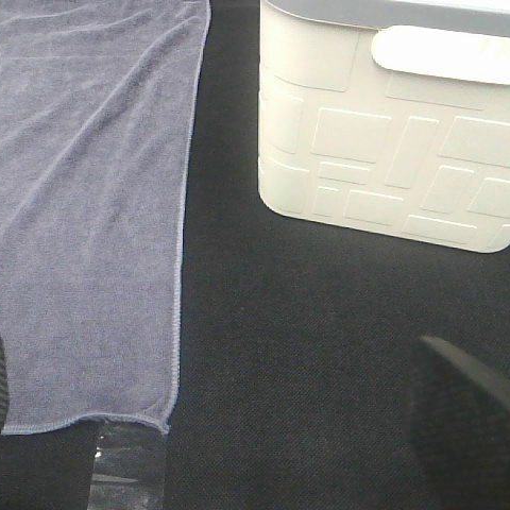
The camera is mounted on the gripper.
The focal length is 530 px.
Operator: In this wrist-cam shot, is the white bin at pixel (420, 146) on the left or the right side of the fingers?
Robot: Right.
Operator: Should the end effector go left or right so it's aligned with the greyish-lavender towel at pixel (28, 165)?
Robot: Left.
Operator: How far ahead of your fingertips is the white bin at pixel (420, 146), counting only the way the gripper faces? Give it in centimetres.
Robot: 24.8 cm.
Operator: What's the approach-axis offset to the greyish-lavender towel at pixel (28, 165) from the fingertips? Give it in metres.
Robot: 0.386 m.
